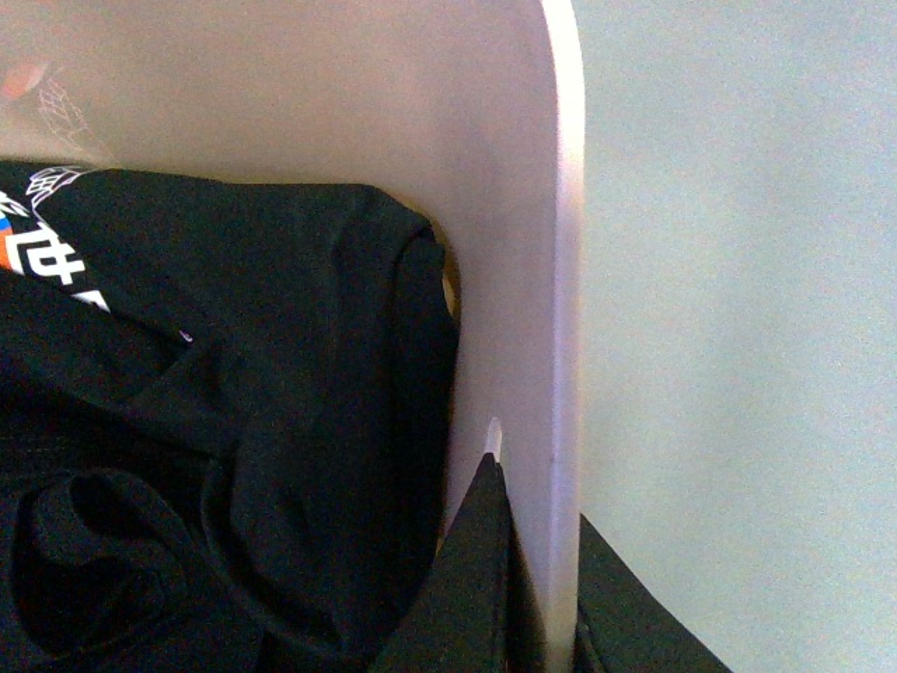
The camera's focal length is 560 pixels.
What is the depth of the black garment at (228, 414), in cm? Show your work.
Real size ≈ 17.0 cm
Edges: (228, 185), (228, 619)
Size in the image = 619 − 185 = 434 px
Distance = focal length × real size / size in the image = 560 × 17.0 / 434 = 21.9 cm
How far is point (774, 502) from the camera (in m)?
0.345
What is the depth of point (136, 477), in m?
0.222
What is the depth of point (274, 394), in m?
0.207
